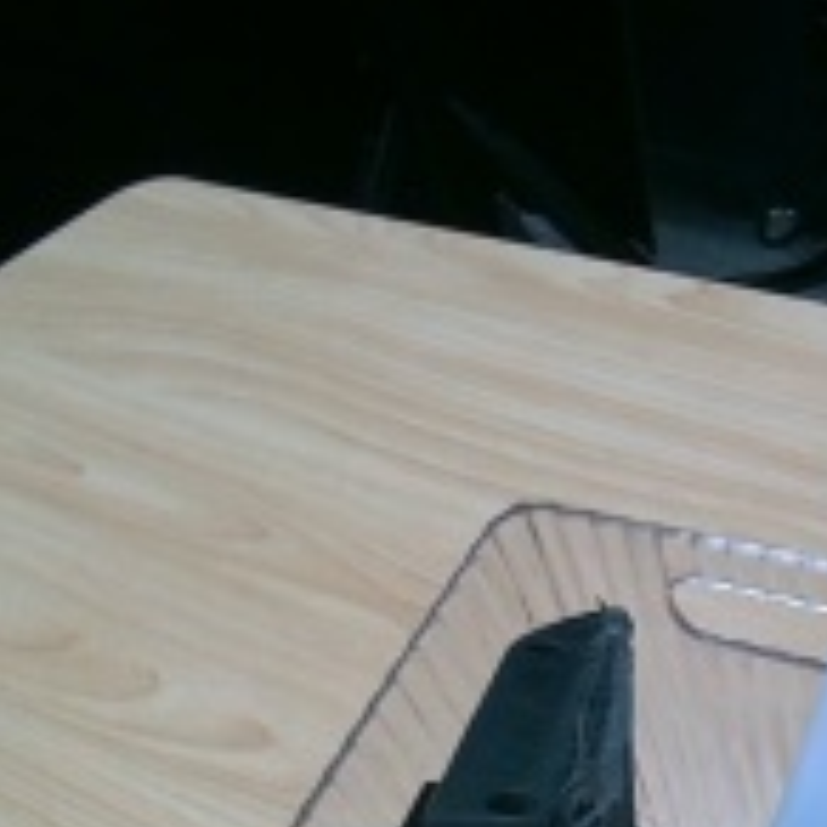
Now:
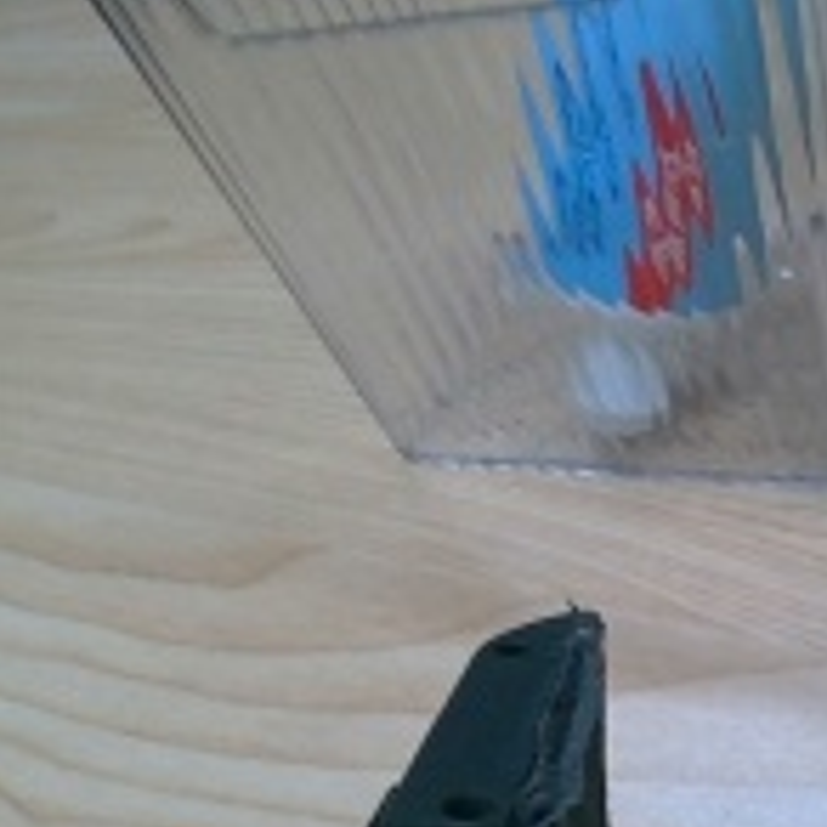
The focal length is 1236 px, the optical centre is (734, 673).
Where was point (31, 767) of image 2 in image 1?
out of view
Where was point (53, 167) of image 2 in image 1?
[163, 599]
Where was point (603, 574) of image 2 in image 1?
out of view
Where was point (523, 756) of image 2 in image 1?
on the gripper
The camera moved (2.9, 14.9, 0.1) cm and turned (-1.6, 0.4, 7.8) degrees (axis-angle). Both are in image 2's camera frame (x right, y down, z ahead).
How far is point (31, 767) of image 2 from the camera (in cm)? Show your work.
Match in image 1: out of view, so can't triangulate
Depth by eye: about 21.5 cm
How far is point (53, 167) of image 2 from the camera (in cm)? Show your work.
Match in image 1: (163, 599)
Lens distortion: small
Corrected for the turn = (163, 599) rotated by (1.6, -0.4, -7.8) degrees = (145, 643)
Disparity in y = 643 - 167 = 476 px
Pixels from centre = 643 - 673 = -30 px
Depth = (focal length * move down - pixels from centre * move ahead) / disparity = (1236 * 14.9 - (-30) * 0.1) / 476 = (18416.4 - (-3)) / 476 = 18419.4 / 476 = 38.7 cm
